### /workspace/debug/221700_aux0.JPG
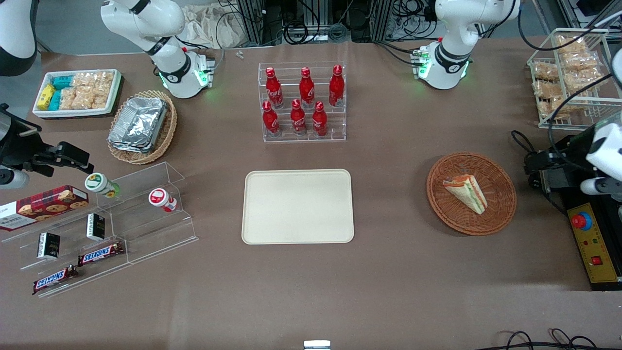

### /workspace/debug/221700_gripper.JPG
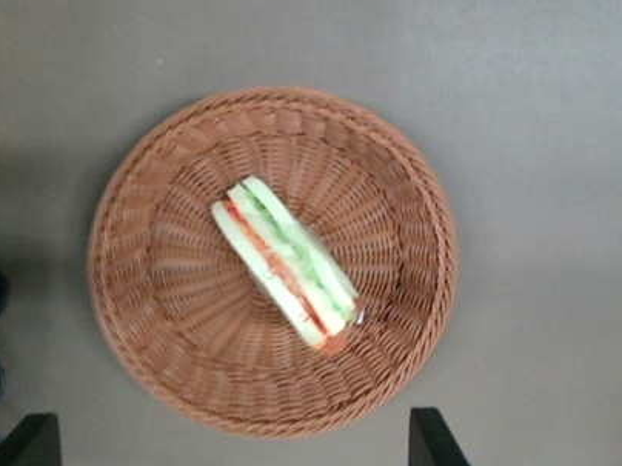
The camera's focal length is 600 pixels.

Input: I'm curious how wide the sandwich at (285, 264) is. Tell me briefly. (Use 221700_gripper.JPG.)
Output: The span of the sandwich at (285, 264) from edge to edge is 2.1 in.
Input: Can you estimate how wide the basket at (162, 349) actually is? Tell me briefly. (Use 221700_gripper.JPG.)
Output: The basket at (162, 349) measures 11.5 in across.
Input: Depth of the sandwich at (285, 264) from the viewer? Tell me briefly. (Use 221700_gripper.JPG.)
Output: The estimated depth of the sandwich at (285, 264) from the camera is 17.3 in.
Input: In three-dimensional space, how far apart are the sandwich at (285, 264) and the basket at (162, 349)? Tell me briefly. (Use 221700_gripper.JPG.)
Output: Taking depth into account, the sandwich at (285, 264) and the basket at (162, 349) are 6.0 in apart.
